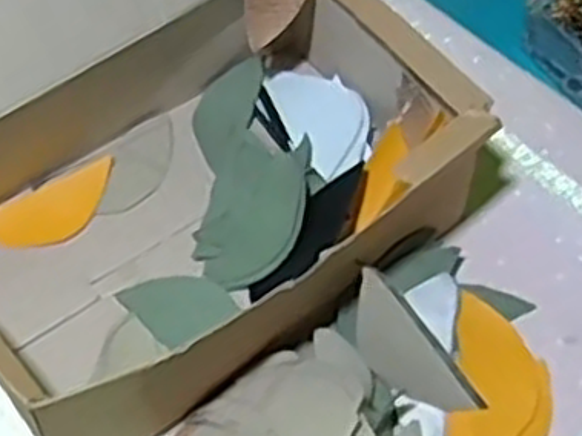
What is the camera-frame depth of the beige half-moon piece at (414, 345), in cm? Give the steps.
Edge pixels: (363, 269), (479, 409)
True size across the view ≈ 10.6 cm
Apparent size = √((479 − 363)² + (409 − 269)²) = 182 px
Focal length ≈ 980 px
Depth = focal length × true size ÷ apparent size = 980 × 10.6 ÷ 182 = 57.1 cm
